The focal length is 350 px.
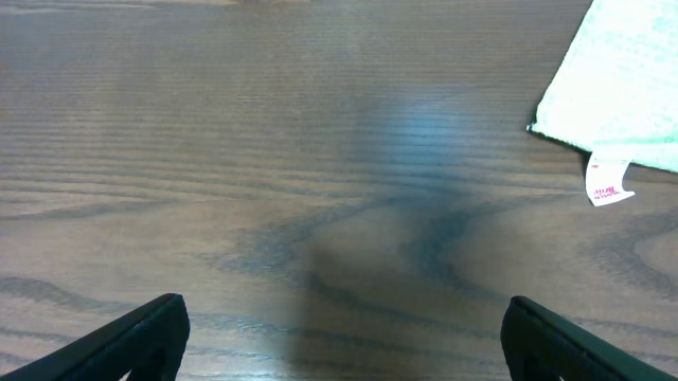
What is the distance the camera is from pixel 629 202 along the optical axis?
0.204 meters

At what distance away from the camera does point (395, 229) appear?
8.09 inches

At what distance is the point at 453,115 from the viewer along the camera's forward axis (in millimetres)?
234

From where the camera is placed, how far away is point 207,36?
276 mm

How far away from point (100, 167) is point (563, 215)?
300 mm

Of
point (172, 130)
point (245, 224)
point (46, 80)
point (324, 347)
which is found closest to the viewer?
point (324, 347)

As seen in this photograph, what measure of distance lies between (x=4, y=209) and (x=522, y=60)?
14.61 inches

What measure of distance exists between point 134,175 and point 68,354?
195 mm

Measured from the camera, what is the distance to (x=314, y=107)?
24.3cm

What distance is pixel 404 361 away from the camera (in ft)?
0.582

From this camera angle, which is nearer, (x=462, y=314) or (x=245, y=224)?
(x=462, y=314)

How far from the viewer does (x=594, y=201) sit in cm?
20.6

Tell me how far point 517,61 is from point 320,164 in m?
0.164

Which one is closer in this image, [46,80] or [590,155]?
[590,155]

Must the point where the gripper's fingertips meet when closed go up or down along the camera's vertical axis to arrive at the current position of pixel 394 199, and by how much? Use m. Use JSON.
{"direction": "up", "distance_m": 0.029}

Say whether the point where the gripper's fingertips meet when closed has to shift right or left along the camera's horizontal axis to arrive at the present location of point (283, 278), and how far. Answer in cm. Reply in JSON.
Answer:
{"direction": "left", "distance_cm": 3.2}

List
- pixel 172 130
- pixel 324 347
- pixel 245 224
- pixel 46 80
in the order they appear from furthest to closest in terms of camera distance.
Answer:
pixel 46 80, pixel 172 130, pixel 245 224, pixel 324 347

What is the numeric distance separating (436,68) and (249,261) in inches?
7.38

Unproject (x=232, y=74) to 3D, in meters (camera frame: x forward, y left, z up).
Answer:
(0.259, 0.082, 0.088)

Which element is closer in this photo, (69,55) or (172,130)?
(172,130)

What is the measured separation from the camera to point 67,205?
22.3 centimetres

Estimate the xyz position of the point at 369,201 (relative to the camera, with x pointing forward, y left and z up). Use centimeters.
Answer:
(21.3, -1.7, -0.6)

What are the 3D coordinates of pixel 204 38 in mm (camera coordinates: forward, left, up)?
(275, 110, 123)

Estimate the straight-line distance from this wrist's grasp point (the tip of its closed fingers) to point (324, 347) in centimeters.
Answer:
10.0

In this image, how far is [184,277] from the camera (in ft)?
0.658

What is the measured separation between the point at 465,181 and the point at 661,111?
14.5 centimetres

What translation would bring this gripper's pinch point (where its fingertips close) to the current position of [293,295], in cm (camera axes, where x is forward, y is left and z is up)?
(9.8, 2.6, -2.5)
